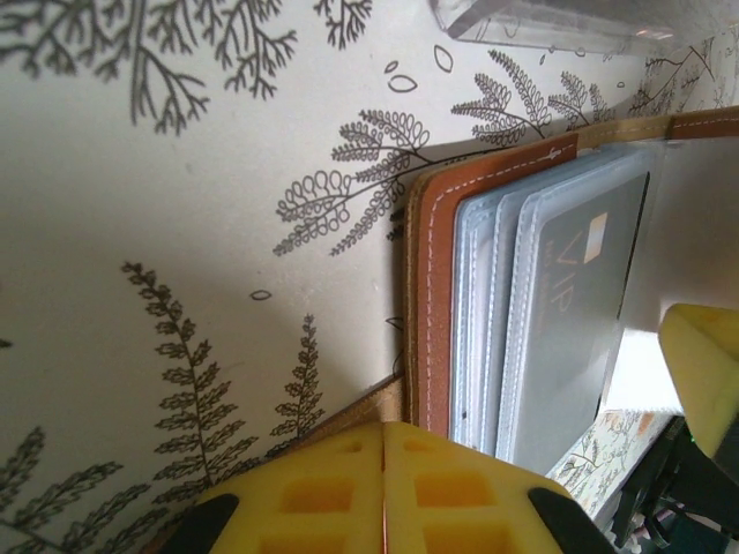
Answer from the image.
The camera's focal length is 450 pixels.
Prompt: Estimate depth: pixel (716,65). (Unit: centimetres)
Response: approx. 17.5 centimetres

Prompt: What depth does the camera see the dark grey credit card located at (583,289) at? (Unit: centimetres)
Response: approx. 11.1 centimetres

Prompt: Pixel (379,326) — depth? (Unit: centimetres)
Response: approx. 8.5 centimetres

Prompt: How far is pixel (255,254) from where the picture was taken? (Unit: centimetres)
Response: approx. 6.3 centimetres

Prompt: If I drew a straight line from pixel (288,261) to the dark grey credit card located at (583,289), how long would it be? (Unit: centimetres)
Response: approx. 7.8 centimetres

Prompt: Pixel (502,207): less than 20 centimetres from camera? Yes or no?
Response: yes

